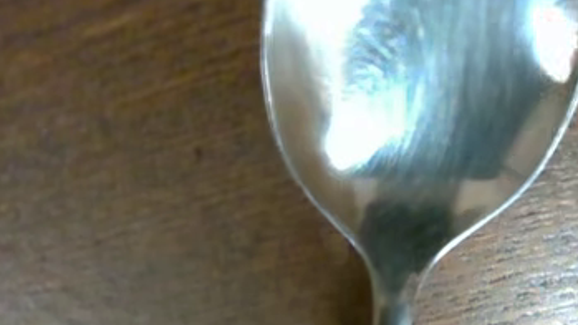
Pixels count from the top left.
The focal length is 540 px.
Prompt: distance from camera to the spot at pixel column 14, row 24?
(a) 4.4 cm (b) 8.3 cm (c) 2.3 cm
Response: (b)

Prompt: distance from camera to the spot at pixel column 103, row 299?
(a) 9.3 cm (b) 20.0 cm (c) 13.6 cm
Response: (a)

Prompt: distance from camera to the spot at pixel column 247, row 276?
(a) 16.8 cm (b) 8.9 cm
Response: (b)

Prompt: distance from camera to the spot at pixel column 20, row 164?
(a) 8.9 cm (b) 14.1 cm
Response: (a)

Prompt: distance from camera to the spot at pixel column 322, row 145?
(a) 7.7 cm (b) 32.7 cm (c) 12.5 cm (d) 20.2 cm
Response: (a)

